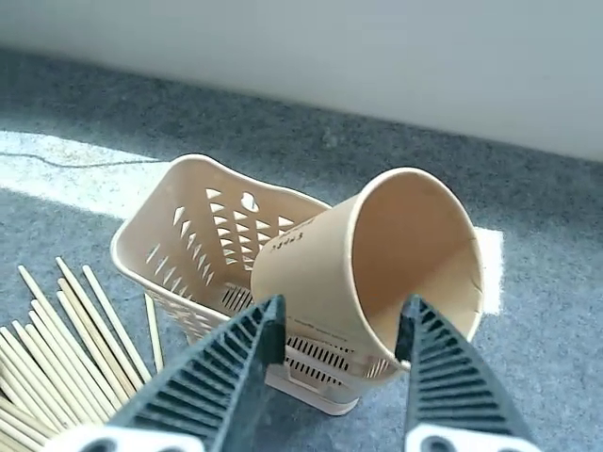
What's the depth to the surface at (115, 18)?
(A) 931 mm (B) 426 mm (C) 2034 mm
(B) 426 mm
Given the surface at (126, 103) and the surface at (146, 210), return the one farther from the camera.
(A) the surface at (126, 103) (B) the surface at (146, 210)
(A) the surface at (126, 103)
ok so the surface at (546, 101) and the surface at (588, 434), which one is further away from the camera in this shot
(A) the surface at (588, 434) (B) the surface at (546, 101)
(B) the surface at (546, 101)
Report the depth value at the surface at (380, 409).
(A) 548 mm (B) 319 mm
(B) 319 mm
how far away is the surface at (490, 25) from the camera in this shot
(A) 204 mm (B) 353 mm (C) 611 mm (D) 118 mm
(B) 353 mm
